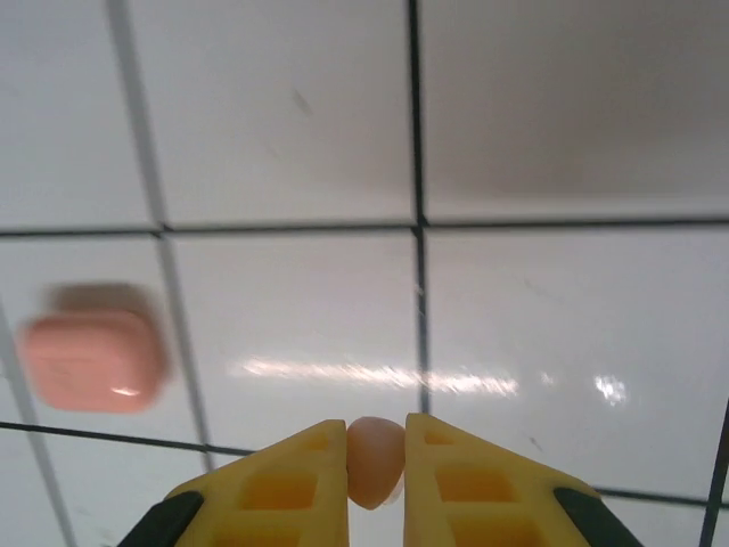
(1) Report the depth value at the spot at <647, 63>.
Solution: Approximately 12 centimetres.
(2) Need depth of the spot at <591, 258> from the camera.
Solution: Approximately 14 centimetres.
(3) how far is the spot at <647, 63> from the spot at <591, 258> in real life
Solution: Approximately 6 centimetres.
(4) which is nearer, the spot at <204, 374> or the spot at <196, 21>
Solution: The spot at <196, 21>.
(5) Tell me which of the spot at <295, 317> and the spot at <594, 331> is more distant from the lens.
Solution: The spot at <295, 317>.
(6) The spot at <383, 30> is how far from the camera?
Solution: Approximately 13 centimetres.
